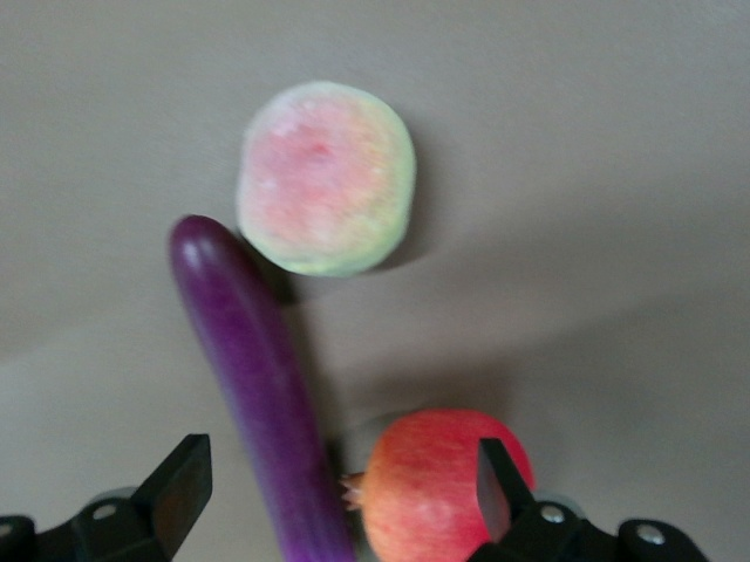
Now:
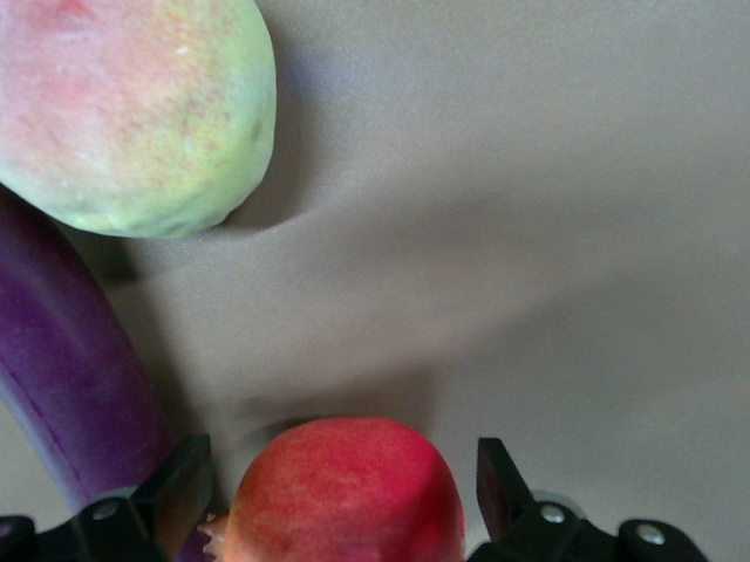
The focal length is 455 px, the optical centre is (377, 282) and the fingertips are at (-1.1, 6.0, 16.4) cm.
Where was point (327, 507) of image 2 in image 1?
[444, 464]
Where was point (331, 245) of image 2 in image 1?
[438, 280]
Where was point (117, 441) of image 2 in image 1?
[288, 415]
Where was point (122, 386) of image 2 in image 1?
[291, 378]
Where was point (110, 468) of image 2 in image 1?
[283, 433]
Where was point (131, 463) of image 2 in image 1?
[295, 430]
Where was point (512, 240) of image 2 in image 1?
[570, 276]
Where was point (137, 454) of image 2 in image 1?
[299, 425]
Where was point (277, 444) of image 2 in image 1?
[400, 423]
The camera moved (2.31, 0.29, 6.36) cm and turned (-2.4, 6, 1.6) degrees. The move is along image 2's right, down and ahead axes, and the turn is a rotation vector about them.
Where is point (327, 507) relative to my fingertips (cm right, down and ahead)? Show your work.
Match in image 1: (444, 464)
Lens distortion: small
With the camera's turn undone = (444, 464) rotated by (2.4, -6, -1.6) degrees = (400, 439)
Shift in x = 400 - 327 = 73 px
Pixels from centre = 400 - 377 = 23 px
Depth = (focal length × move right - pixels from centre × move ahead) / shift = (455 × 2.31 - 23 × 6.36) / 73 = (1051.05 - 146.28) / 73 = 904.77 / 73 = 12.4 cm
Right of the camera = (x - centre x) × depth / focal length = (327 - 377) × 12.4 / 455 = -1.4 cm
Down from the camera = (y - centre y) × depth / focal length = (507 - 282) × 12.4 / 455 = 6.1 cm
Offset = (right, down, depth) - fingertips = (-1.4, 6.1, 12.4) - (-1.1, 6.0, 16.4) = (-0.3, 0.1, -4.0) cm
Between the fingers? maybe
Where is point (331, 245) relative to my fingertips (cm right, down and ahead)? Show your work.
Match in image 1: (438, 280)
Lens distortion: small
With the camera's turn undone = (438, 280) rotated by (2.4, -6, -1.6) degrees = (390, 260)
Shift in x = 390 - 331 = 59 px
Pixels from centre = 390 - 377 = 13 px
Depth = (focal length × move right - pixels from centre × move ahead) / shift = (455 × 2.31 - 13 × 6.36) / 59 = (1051.05 - 82.68) / 59 = 968.37 / 59 = 16.4 cm
Right of the camera = (x - centre x) × depth / focal length = (331 - 377) × 16.4 / 455 = -1.7 cm
Down from the camera = (y - centre y) × depth / focal length = (245 - 282) × 16.4 / 455 = -1.3 cm
Offset = (right, down, depth) - fingertips = (-1.7, -1.3, 16.4) - (-1.1, 6.0, 16.4) = (-0.6, -7.3, 0.0) cm
Between the fingers? no
